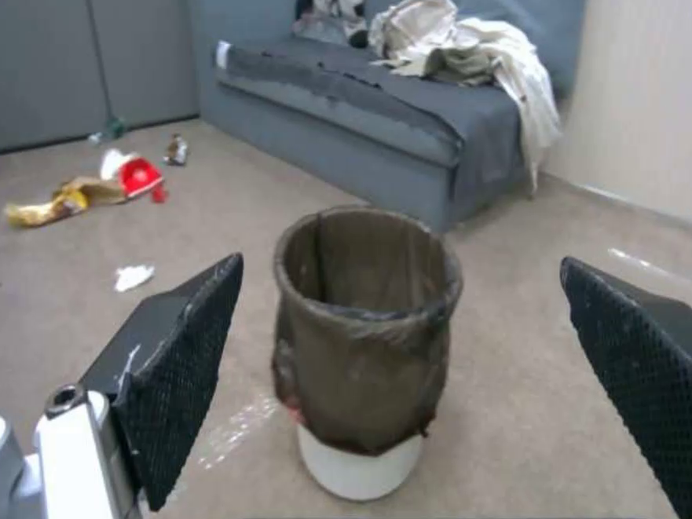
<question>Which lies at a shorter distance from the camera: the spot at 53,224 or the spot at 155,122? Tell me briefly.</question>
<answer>Should be the spot at 53,224.</answer>
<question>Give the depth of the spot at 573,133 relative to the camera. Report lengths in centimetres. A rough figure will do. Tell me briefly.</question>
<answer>Its depth is about 145 cm.</answer>
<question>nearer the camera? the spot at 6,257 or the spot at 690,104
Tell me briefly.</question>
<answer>The spot at 6,257 sits closer.</answer>
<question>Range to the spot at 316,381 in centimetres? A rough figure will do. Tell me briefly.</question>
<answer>Approximately 44 cm.</answer>
